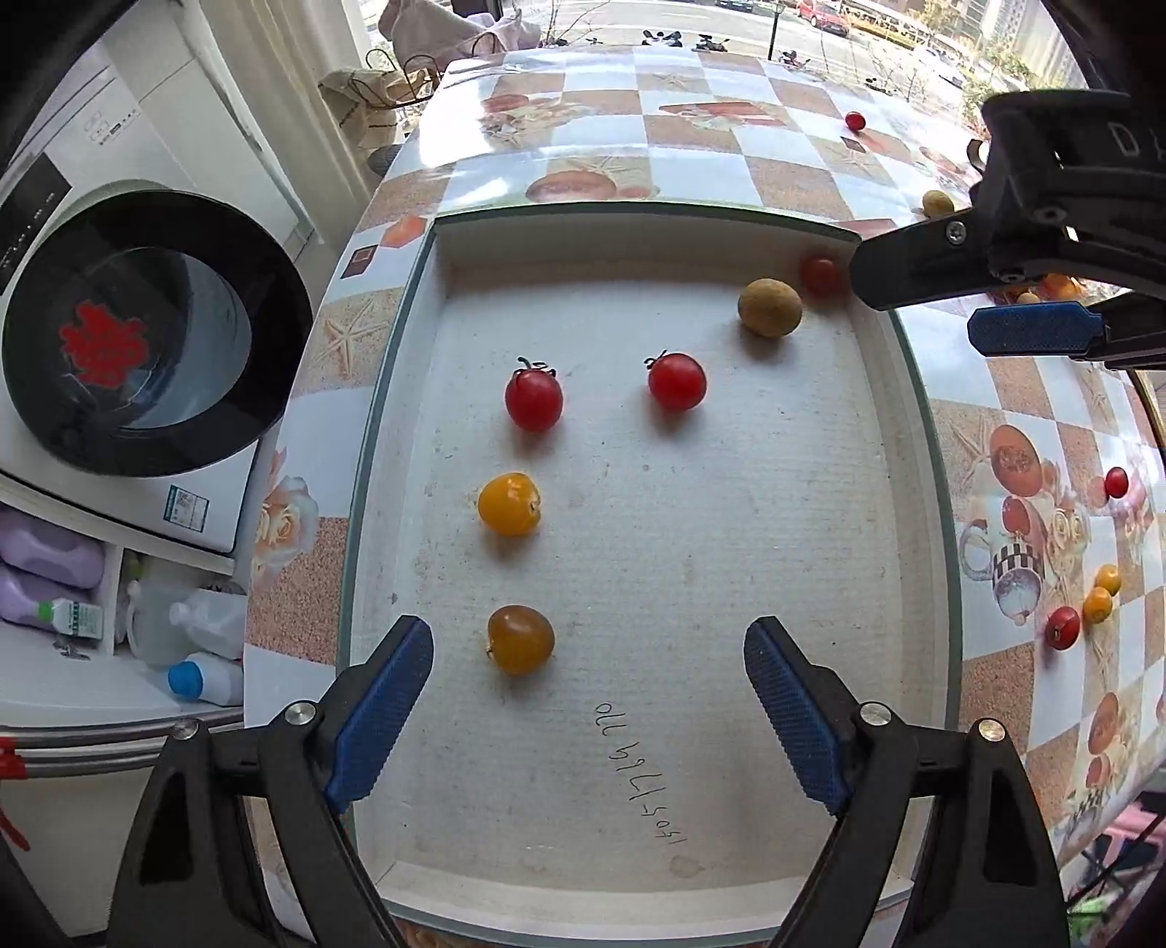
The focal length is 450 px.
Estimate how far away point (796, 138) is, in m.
0.239
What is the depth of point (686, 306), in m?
0.188
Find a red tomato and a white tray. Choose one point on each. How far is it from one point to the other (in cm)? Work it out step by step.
Red tomato: pixel (678, 383), depth ≈ 15.9 cm
White tray: pixel (791, 498), depth ≈ 16.1 cm
Offset across the image ≈ 6.2 cm
Depth offset = 16.1 − 15.9 = 0.2 cm
Straight-line distance = √(offset across the image² + depth offset²) = √(6.2² + 0.2²) = 6.2 cm
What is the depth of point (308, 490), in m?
0.179
